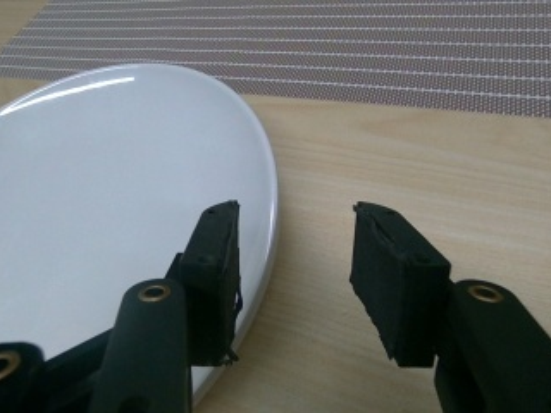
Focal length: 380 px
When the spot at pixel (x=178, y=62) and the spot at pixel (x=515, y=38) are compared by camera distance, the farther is the spot at pixel (x=178, y=62).
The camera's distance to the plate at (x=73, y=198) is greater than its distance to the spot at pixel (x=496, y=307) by 13 centimeters.
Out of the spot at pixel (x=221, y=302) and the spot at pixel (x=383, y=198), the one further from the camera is the spot at pixel (x=383, y=198).
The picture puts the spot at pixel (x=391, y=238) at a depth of 8 centimeters.
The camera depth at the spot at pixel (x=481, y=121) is 17 centimeters.
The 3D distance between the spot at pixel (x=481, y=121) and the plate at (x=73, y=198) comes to 20 centimeters.
